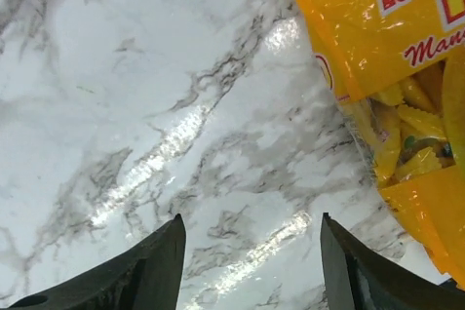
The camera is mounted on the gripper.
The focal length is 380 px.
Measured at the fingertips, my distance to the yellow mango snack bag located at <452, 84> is 103 millimeters.
